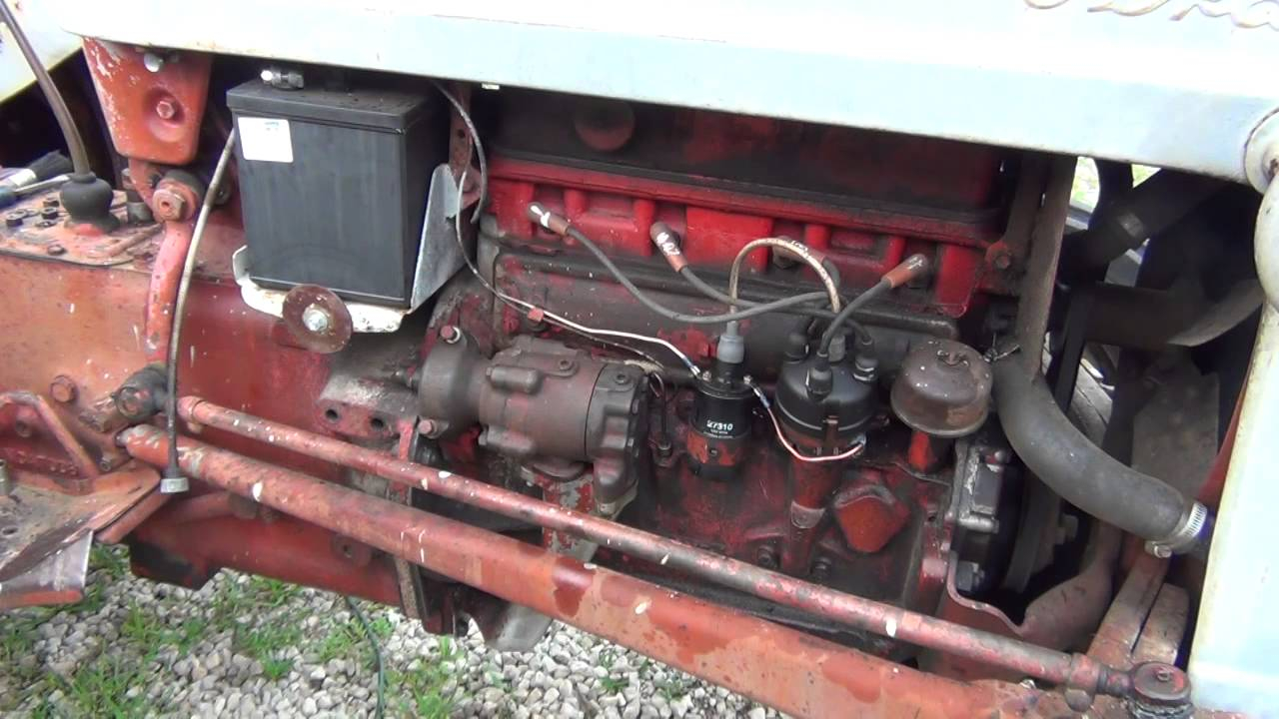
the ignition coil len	0.15 meters
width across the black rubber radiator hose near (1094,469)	0.05 meters
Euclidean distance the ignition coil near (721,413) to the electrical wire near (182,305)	0.54 meters
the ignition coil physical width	0.05 meters
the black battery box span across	0.20 meters
